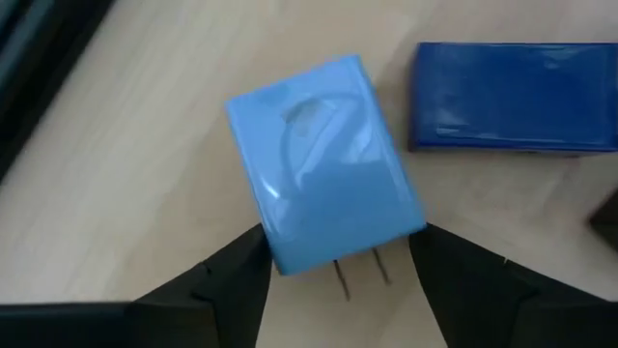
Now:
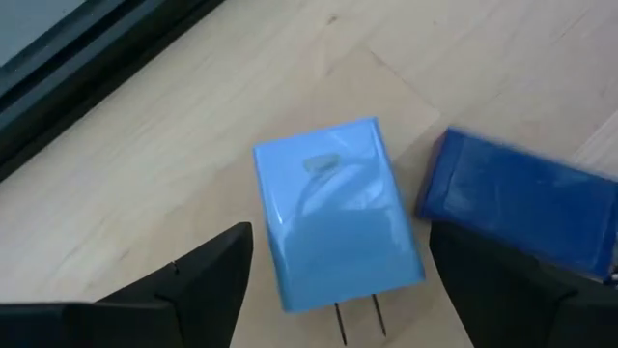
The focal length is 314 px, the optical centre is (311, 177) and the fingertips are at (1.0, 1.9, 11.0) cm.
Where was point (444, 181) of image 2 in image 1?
[430, 102]
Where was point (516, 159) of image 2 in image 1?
[499, 54]
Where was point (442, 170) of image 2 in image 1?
[425, 90]
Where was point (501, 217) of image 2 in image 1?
[498, 122]
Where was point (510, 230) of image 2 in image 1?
[510, 133]
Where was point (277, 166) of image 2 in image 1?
[253, 124]
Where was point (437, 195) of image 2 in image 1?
[427, 120]
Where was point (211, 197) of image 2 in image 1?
[199, 179]
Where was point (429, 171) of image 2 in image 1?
[412, 96]
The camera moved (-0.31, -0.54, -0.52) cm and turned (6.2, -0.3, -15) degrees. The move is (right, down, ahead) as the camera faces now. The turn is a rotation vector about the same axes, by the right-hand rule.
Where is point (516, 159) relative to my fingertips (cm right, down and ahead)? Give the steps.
In image 1: (499, 54)
Lens distortion: small
With the camera's turn undone = (499, 54) rotated by (-6.2, 0.3, 15) degrees = (517, 142)
Parallax in y = 142 - 159 = -17 px
Pixels from centre = 142 - 177 = -35 px
Depth = (focal length * move down - pixels from centre * move ahead) / parallax = (314 * (-0.54) - (-35) * (-0.52)) / (-17) = (-169.56 - 18.2) / (-17) = -187.76 / (-17) = 11.0 cm
Right of the camera = (x - centre x) * depth / focal length = (516 - 311) * 11.0 / 314 = 7.2 cm
Down from the camera = (y - centre y) * depth / focal length = (159 - 177) * 11.0 / 314 = -0.6 cm
Offset = (right, down, depth) - fingertips = (7.2, -0.6, 11.0) - (1.0, 1.9, 11.0) = (6.2, -2.5, 0.0) cm
Between the fingers? no
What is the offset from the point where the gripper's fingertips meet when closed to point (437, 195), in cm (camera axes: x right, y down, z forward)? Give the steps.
In image 1: (427, 120)
Lens distortion: small
With the camera's turn undone = (427, 120) rotated by (-6.2, 0.3, 15) degrees = (434, 186)
Parallax in y = 186 - 195 = -9 px, too small to triangulate
Estimated depth: about 10.6 cm
Right of the camera = (x - centre x) * depth / focal length = (437 - 311) * 10.6 / 314 = 4.3 cm
Down from the camera = (y - centre y) * depth / focal length = (195 - 177) * 10.6 / 314 = 0.6 cm
Offset = (right, down, depth) - fingertips = (4.3, 0.6, 10.6) - (1.0, 1.9, 11.0) = (3.3, -1.3, -0.4) cm
Between the fingers? maybe
